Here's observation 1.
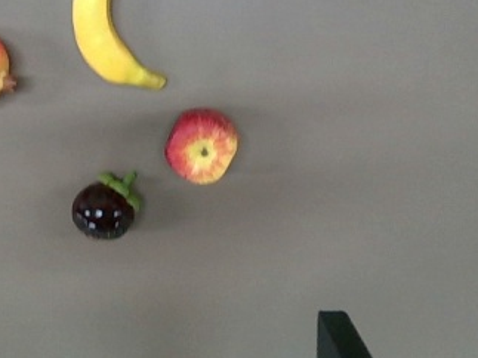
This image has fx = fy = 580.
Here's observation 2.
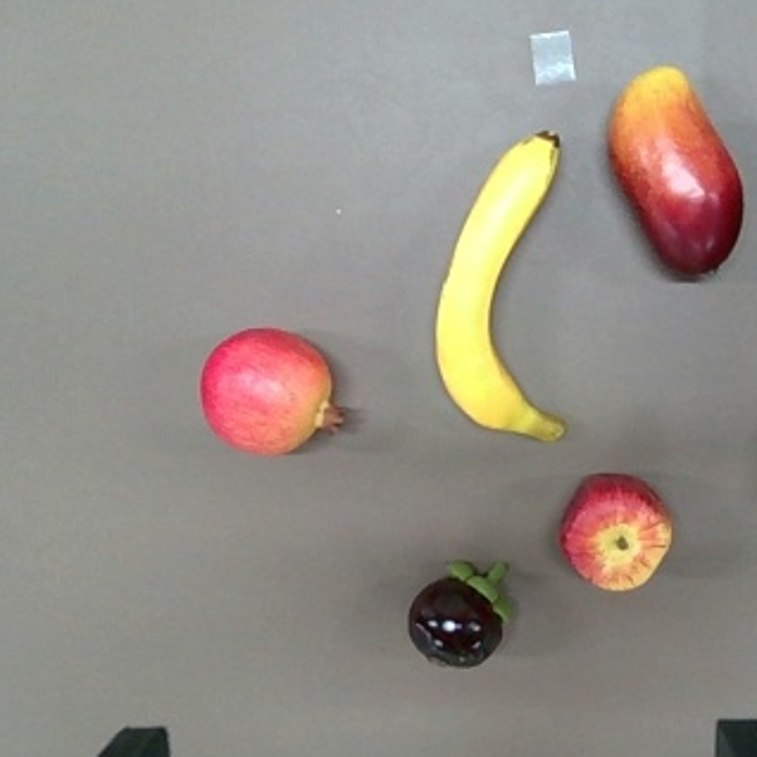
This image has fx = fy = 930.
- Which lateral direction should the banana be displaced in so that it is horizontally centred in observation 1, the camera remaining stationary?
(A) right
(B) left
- A
